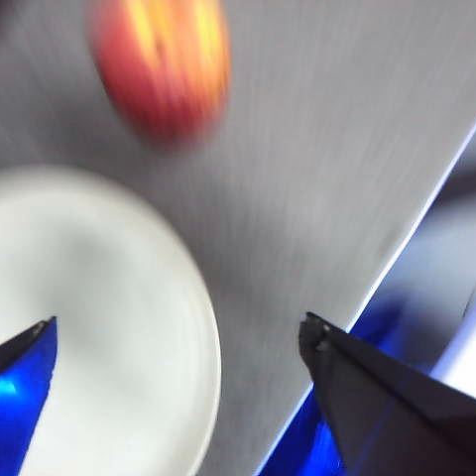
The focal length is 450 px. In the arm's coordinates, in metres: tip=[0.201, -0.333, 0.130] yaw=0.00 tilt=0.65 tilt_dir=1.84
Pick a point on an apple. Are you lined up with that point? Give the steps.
Apple: at (160, 50)
Spot straight below the gripper: (225, 344)
Gap right in the picture ~ -0.022 m
Gap up in the picture ~ 0.145 m
Picture right, in the arm's axes = (cos(yaw), sin(yaw)) = (cos(0.00), sin(0.00)) = (1.000, 0.000)
Picture up, in the arm's axes = (-sin(yaw), cos(yaw)) = (0.000, 1.000)
Move = gap right * picture right + gap up * picture up = -0.022 * (1.000, 0.000) + 0.145 * (0.000, 1.000) = (-0.022, 0.145) m
Goal = tip + move = (0.201, -0.333) + (-0.022, 0.145) = (0.179, -0.188) m
Distance to move = sqrt((-0.022)**2 + 0.145**2) = 0.147 m
Lined up (within 0.02 m)? 0.147 >= 0.02, so no
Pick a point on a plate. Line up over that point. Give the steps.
Plate: at (35, 243)
Spot straight below the gripper: (225, 344)
Gap right in the picture ~ -0.116 m
Gap up in the picture ~ 0.062 m
Picture right, in the arm's axes = (cos(yaw), sin(yaw)) = (cos(0.00), sin(0.00)) = (1.000, 0.000)
Picture up, in the arm's axes = (-sin(yaw), cos(yaw)) = (0.000, 1.000)
Move = gap right * picture right + gap up * picture up = -0.116 * (1.000, 0.000) + 0.062 * (0.000, 1.000) = (-0.116, 0.062) m
Goal = tip + move = (0.201, -0.333) + (-0.116, 0.062) = (0.085, -0.271) m
Distance to move = sqrt((-0.116)**2 + 0.062**2) = 0.132 m
Lined up before moving (within 0.02 m)? 0.132 >= 0.02, so no
